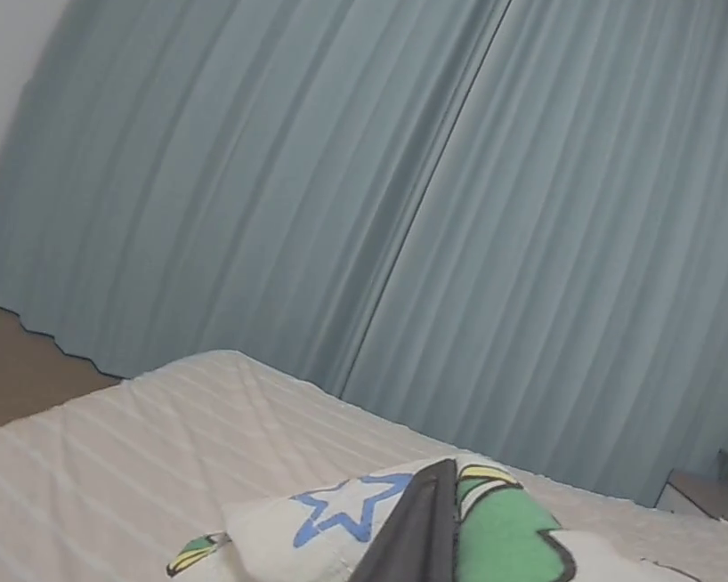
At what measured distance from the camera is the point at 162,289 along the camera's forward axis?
1.62 meters

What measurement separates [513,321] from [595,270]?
33.8 centimetres

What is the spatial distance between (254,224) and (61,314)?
0.88 meters

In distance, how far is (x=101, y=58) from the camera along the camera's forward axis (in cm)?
159.3

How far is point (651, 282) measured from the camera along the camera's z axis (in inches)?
56.06

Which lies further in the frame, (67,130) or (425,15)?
(67,130)

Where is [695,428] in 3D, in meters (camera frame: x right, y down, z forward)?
(1.224, 0.567, 1.451)

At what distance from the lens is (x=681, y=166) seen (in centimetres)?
137.8

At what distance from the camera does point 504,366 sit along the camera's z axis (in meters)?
1.50

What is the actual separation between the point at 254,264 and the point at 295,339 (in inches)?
11.19

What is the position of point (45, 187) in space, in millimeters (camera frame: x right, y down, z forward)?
(-1273, -366, 1657)

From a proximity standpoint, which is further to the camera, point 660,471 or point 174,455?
point 660,471

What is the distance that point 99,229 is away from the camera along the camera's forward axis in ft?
5.37

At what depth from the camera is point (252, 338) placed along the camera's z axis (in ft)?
5.22

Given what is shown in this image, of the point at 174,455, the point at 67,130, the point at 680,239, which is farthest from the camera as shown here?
the point at 67,130

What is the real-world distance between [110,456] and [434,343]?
105.0cm

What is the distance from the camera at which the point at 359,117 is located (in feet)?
4.91

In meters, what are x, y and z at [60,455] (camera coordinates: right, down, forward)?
(-0.438, 0.240, 0.609)

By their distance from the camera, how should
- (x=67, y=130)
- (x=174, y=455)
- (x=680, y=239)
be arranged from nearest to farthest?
(x=174, y=455), (x=680, y=239), (x=67, y=130)

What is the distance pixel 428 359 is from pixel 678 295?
931 millimetres

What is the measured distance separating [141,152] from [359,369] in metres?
1.09

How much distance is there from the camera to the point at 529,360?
148.7 cm
